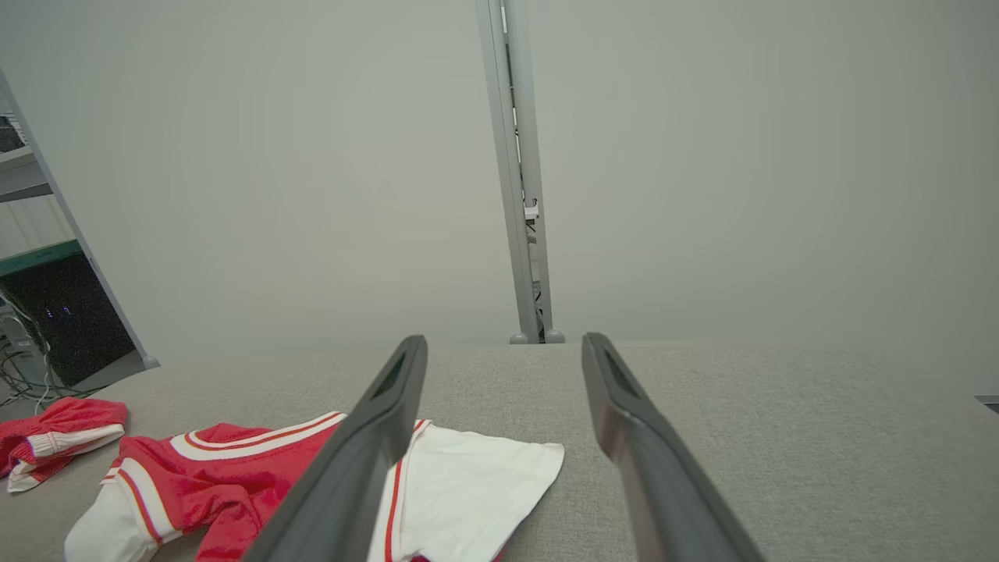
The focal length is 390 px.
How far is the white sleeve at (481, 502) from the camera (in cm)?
24.7
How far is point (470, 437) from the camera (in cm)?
31.0
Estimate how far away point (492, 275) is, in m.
0.740
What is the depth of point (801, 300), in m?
0.676
